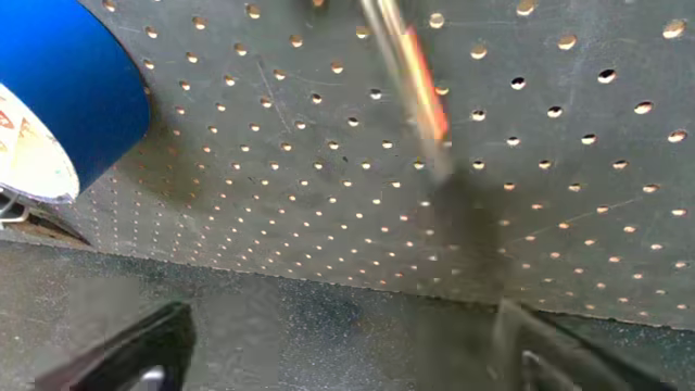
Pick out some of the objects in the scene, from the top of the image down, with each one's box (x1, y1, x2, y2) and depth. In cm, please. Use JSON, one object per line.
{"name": "orange and silver stick", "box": [362, 0, 453, 182], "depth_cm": 12.7}
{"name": "blue cylindrical container", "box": [0, 0, 150, 202], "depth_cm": 15.4}

